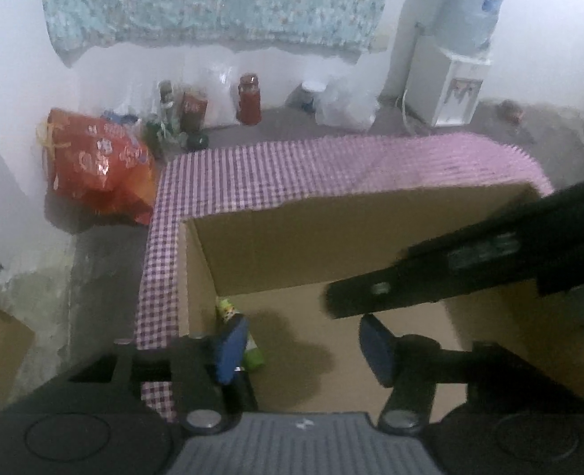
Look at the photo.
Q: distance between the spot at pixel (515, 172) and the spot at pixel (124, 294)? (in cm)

Around 91.8 centimetres.

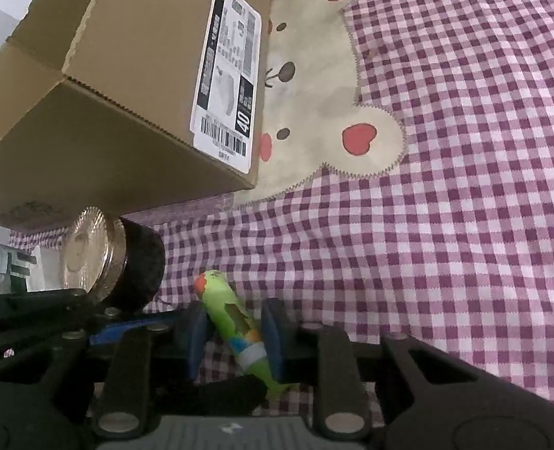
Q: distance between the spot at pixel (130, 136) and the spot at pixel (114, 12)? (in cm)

Around 5.8 centimetres.

